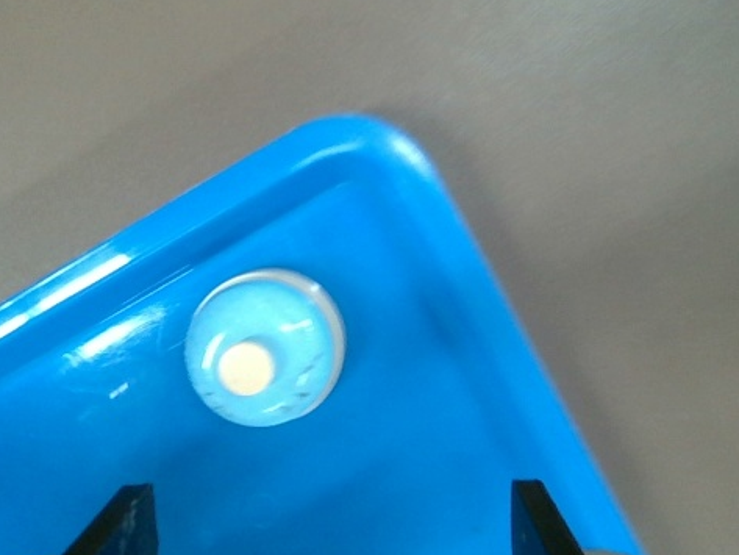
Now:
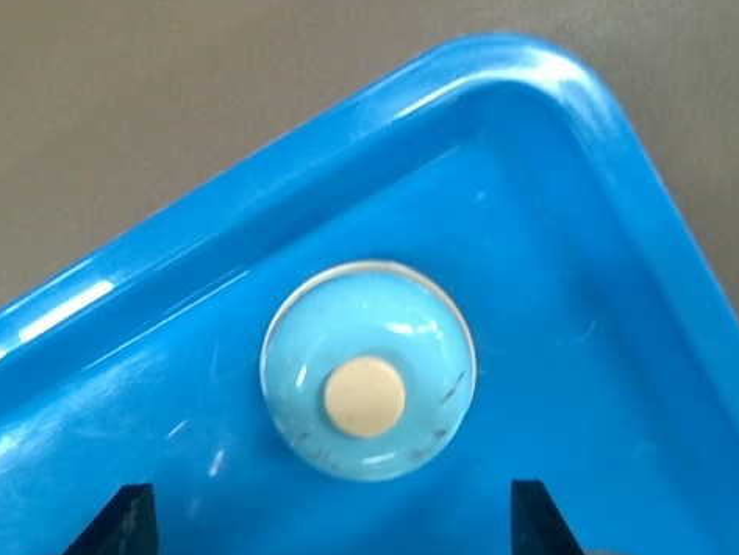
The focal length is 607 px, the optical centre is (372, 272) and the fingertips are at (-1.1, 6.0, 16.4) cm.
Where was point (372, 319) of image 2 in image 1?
[256, 316]
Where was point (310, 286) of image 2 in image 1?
[225, 287]
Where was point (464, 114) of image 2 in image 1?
[332, 170]
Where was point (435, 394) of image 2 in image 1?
[296, 368]
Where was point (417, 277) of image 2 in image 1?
[301, 284]
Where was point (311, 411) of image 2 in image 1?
[211, 377]
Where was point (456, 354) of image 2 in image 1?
[319, 341]
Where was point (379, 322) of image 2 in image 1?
[261, 318]
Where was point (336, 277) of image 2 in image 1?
[241, 283]
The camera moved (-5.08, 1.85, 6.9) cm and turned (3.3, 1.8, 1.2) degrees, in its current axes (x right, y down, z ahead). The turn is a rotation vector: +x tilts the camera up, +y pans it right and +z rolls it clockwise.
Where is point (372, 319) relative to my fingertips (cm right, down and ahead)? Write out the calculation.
Same point in image 1: (256, 316)
Lens distortion: small
With the camera's turn undone = (256, 316) rotated by (-3.3, -1.8, -1.2) degrees = (237, 354)
Parallax in x = 237 - 372 = -135 px
Pixels from centre = 237 - 372 = -135 px
Depth = (focal length * move right - pixels from centre * move ahead) / parallax = (607 * (-5.08) - (-135) * 6.9) / (-135) = (-3083.56 - (-931.5)) / (-135) = -2152.06 / (-135) = 15.9 cm
Right of the camera = (x - centre x) * depth / focal length = (372 - 372) * 15.9 / 607 = 0.0 cm
Down from the camera = (y - centre y) * depth / focal length = (319 - 272) * 15.9 / 607 = 1.2 cm
Offset = (right, down, depth) - fingertips = (0.0, 1.2, 15.9) - (-1.1, 6.0, 16.4) = (1.1, -4.8, -0.5) cm
Between the fingers? no
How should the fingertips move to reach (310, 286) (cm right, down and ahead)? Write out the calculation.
Same point in image 1: (225, 287)
Lens distortion: small
With the camera's turn undone = (225, 287) rotated by (-3.3, -1.8, -1.2) degrees = (205, 326)
Parallax in x = 205 - 310 = -105 px
Pixels from centre = 205 - 372 = -167 px
Depth = (focal length * move right - pixels from centre * move ahead) / parallax = (607 * (-5.08) - (-167) * 6.9) / (-105) = (-3083.56 - (-1152.3)) / (-105) = -1931.26 / (-105) = 18.4 cm
Right of the camera = (x - centre x) * depth / focal length = (310 - 372) * 18.4 / 607 = -1.9 cm
Down from the camera = (y - centre y) * depth / focal length = (286 - 272) * 18.4 / 607 = 0.4 cm
Offset = (right, down, depth) - fingertips = (-1.9, 0.4, 18.4) - (-1.1, 6.0, 16.4) = (-0.8, -5.6, 2.0) cm
Between the fingers? no
